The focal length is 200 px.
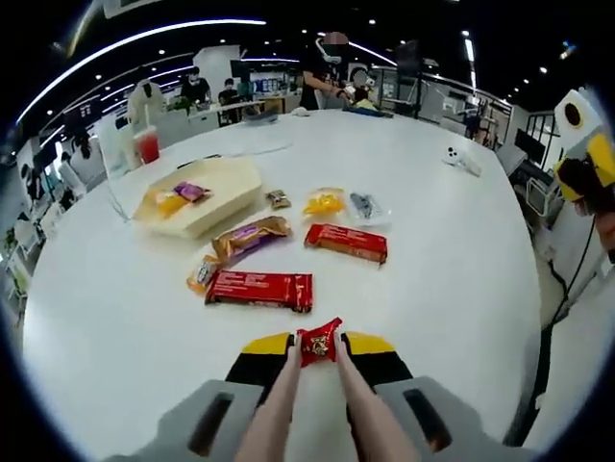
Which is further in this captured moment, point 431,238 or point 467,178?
point 467,178

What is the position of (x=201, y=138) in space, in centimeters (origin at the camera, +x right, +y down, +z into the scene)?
(-46.5, -41.5, 67.2)

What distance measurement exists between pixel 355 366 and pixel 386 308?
99 millimetres

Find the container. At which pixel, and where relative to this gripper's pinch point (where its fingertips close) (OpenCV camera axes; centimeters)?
(226, 192), offset (-13.0, -11.9, 15.8)

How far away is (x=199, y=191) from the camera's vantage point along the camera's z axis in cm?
26.6

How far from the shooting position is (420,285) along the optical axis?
0.565 feet

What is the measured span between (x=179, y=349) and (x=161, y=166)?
55.3 centimetres

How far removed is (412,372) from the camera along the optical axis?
0.112 metres

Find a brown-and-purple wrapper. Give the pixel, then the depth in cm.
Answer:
[248,238], 19.5 cm

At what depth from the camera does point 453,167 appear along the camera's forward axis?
0.445 m

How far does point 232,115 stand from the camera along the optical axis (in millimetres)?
3126

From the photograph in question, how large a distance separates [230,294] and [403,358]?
0.147 m

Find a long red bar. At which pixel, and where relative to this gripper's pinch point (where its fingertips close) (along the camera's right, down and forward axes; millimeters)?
(258, 288), offset (-43, -10, 33)

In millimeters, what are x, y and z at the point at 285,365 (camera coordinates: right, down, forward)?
(-11, 52, 71)

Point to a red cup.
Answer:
[148, 144]

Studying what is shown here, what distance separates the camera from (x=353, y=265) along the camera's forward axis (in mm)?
192

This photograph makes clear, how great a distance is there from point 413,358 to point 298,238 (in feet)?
0.538

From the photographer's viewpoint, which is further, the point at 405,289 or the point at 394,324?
the point at 405,289

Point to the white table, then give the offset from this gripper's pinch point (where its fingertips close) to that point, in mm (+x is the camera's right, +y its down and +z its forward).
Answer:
[452,260], offset (163, -25, 71)

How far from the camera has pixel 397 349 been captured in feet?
0.421

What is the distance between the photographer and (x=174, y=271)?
0.586 feet

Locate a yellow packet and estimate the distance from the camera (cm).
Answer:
(325, 203), 23.1 cm

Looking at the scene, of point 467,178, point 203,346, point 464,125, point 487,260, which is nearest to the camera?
point 203,346
